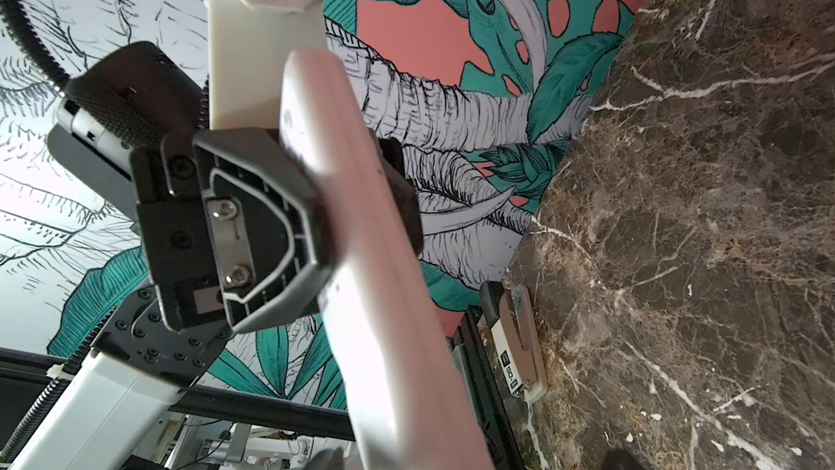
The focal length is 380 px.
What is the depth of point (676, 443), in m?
0.277
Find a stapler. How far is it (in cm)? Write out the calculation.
Location: (509, 312)
Edge pixels: (494, 344), (537, 336)
Size in pixels = √((537 - 494)² + (344 - 336)²) = 44 px
Real size ≈ 5.4 cm
Depth = focal length × real size / size in pixels = 380 × 5.4 / 44 = 46.6 cm
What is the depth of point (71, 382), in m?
0.236
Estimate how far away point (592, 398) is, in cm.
36.0
